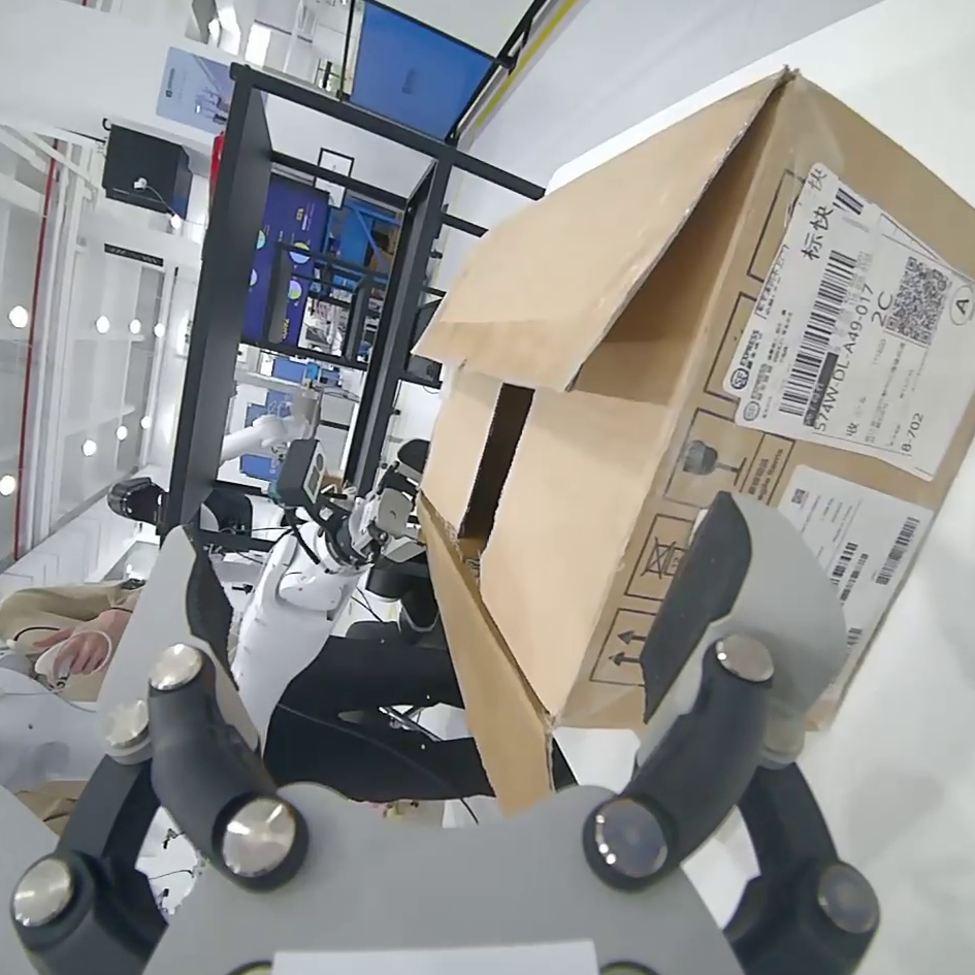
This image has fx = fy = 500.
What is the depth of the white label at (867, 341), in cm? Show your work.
Real size ≈ 8.0 cm
Edges: (826, 444), (911, 235)
Apparent size = √((911 − 826)² + (444 − 235)²) = 226 px
Depth = focal length × real size ÷ apparent size = 500 × 8.0 ÷ 226 = 17.7 cm
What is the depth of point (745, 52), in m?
1.239
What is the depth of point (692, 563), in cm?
9.2
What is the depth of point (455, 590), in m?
0.304
